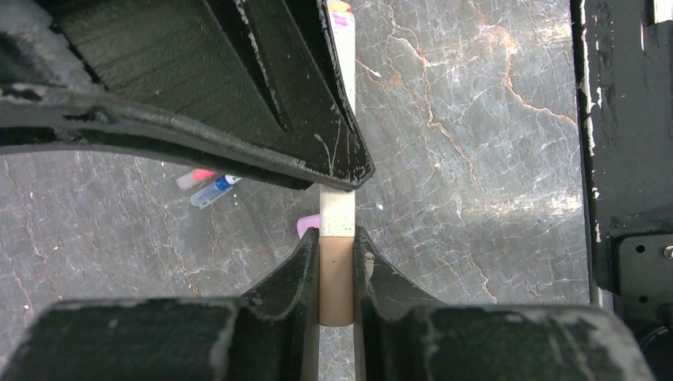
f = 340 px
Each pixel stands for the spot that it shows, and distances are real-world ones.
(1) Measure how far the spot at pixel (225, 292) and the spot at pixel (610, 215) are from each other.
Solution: Around 33.5cm.
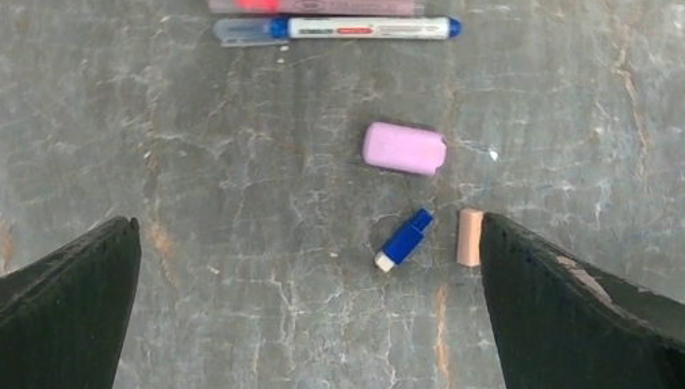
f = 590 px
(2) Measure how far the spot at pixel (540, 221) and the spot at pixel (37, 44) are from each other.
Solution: Around 31.1cm.
